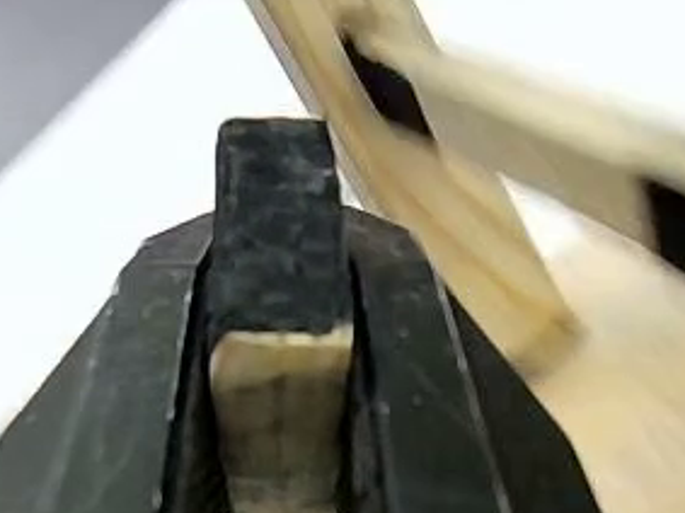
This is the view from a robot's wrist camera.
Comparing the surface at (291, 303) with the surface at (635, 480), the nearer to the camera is the surface at (291, 303).
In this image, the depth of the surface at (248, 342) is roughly 0.064 m.
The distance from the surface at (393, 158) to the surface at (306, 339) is 0.138 m.
